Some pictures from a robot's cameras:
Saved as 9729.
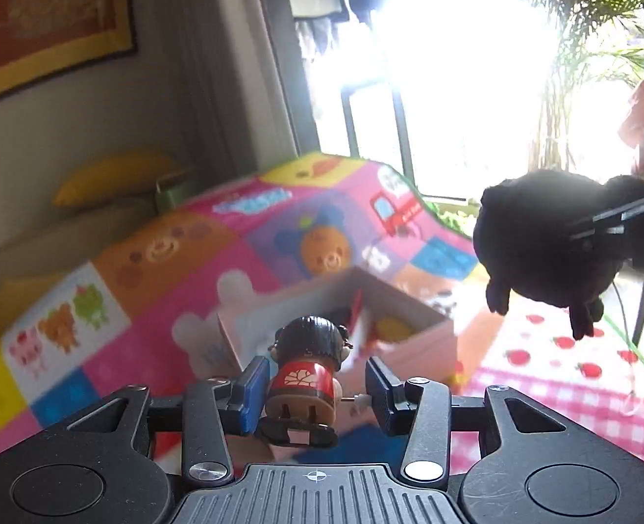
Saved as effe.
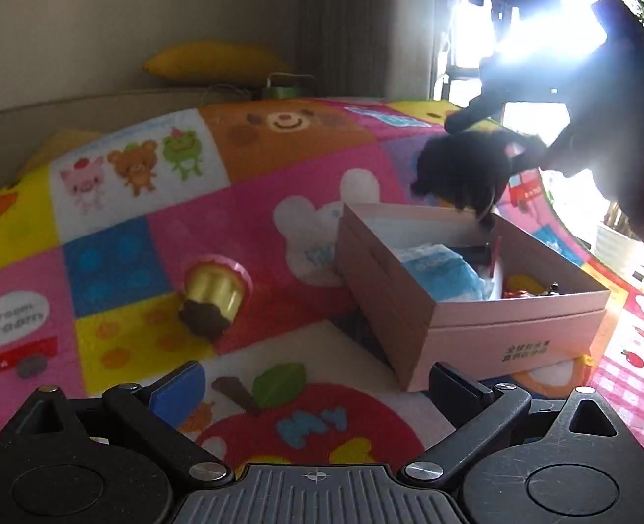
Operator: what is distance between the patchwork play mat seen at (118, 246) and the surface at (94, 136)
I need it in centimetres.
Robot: 57.1
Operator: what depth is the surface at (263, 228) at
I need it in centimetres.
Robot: 38.1
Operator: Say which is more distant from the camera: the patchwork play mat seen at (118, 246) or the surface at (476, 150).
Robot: patchwork play mat seen at (118, 246)
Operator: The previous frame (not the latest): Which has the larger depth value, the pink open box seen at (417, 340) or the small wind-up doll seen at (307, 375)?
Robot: pink open box
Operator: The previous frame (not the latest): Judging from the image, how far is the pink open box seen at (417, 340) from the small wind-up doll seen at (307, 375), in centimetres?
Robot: 20.1
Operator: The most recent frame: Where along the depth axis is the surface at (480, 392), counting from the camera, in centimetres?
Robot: 10.0
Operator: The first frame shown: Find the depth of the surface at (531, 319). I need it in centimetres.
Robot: 40.6
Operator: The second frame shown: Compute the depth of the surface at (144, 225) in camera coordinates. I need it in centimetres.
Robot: 33.8
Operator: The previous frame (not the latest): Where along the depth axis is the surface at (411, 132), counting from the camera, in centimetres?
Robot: 267.5
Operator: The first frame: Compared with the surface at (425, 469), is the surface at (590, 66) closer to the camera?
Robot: no
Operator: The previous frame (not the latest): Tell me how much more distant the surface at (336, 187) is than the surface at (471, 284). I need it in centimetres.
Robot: 10.5
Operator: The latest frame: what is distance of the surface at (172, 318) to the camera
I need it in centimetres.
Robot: 27.7
